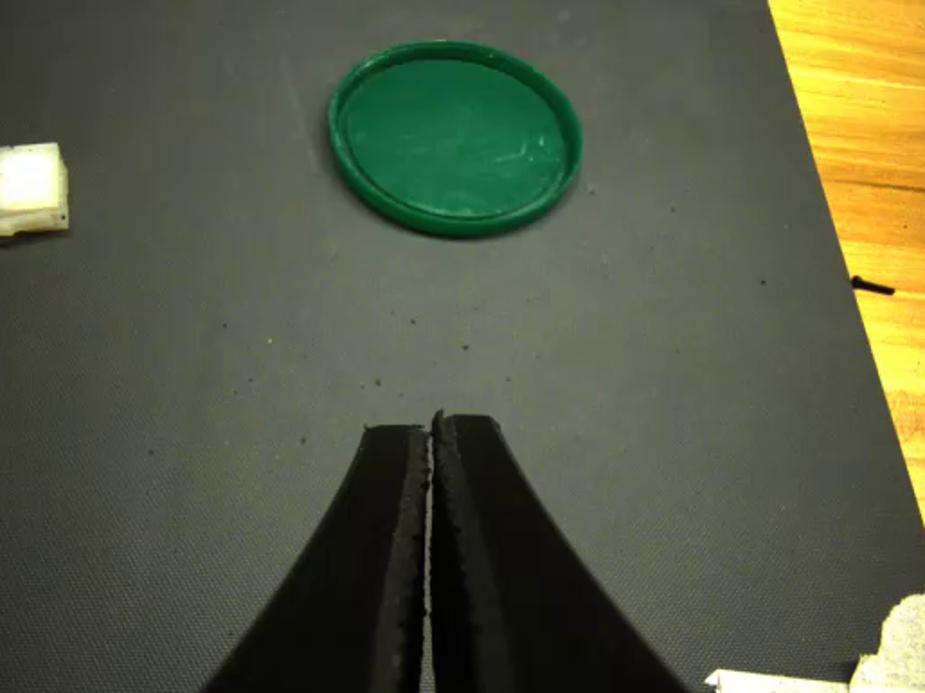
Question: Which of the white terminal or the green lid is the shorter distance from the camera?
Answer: The white terminal

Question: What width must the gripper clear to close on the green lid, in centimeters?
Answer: About 9.7 centimeters

